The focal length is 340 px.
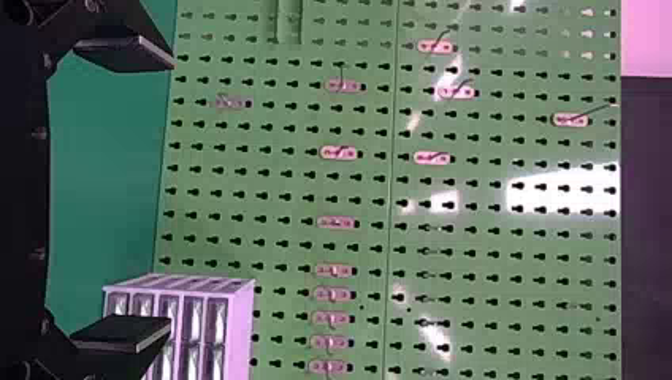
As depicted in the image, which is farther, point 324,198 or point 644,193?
point 644,193

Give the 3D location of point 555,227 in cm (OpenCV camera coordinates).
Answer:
(47.2, 7.5, 72.7)

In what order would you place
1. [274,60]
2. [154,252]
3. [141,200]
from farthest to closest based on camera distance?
[274,60] > [154,252] > [141,200]

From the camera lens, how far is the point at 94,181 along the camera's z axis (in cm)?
54.2

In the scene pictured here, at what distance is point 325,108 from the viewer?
29.39 inches

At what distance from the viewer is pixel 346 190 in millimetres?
735

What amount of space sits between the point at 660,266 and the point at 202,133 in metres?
1.08

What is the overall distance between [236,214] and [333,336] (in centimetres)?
32.9

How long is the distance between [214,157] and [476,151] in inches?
22.32

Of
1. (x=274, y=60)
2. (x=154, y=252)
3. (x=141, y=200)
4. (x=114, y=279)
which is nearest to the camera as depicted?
(x=114, y=279)

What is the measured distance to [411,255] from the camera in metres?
0.72

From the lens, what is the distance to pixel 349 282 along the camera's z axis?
0.72 meters

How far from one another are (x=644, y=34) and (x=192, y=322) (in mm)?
1174

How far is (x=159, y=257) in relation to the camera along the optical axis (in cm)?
72.6

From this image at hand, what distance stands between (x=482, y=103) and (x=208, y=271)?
0.69m

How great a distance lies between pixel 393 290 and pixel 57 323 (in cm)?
57.0

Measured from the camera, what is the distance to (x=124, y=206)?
2.034 feet

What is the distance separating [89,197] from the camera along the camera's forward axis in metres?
0.53

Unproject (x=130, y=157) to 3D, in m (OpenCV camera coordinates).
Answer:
(-0.379, -0.065, 0.630)

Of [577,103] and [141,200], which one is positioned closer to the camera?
[141,200]

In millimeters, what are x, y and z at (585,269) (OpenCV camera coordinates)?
(533, 165, 720)

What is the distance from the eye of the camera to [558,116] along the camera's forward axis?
739 millimetres

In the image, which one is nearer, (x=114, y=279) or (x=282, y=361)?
(x=114, y=279)
